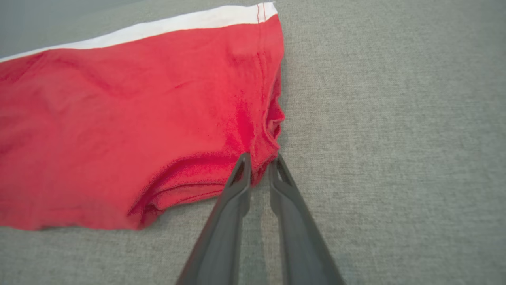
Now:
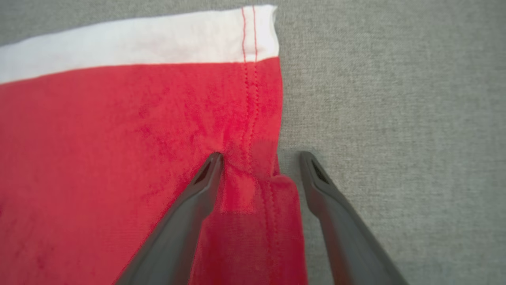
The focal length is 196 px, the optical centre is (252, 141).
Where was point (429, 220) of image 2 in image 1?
[392, 100]
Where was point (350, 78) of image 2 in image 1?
[322, 35]
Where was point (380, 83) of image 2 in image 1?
[342, 36]
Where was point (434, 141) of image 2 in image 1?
[384, 59]
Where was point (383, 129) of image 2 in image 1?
[347, 55]
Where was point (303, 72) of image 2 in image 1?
[293, 35]
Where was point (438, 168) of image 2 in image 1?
[392, 72]
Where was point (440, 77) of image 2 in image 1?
[382, 30]
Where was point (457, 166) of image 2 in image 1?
[406, 70]
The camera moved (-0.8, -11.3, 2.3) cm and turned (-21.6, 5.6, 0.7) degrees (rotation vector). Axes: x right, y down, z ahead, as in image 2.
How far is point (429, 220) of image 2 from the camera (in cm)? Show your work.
Same point in image 1: (392, 100)
Lens distortion: too large to triangulate
Estimated depth ~ 9.2 cm
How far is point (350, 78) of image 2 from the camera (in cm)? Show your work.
Same point in image 1: (322, 35)
Lens distortion: small
Without the rotation = (322, 35) rotated by (21.6, -5.6, -0.7) degrees = (319, -86)
Parallax in y = -86 - 78 = -164 px
Pixels from centre = -86 - 141 = -227 px
Depth = (focal length * move down - pixels from centre * move ahead) / parallax = (196 * (-11.3) - (-227) * 2.3) / (-164) = (-2214.8 - (-522.1)) / (-164) = -1692.7 / (-164) = 10.3 cm
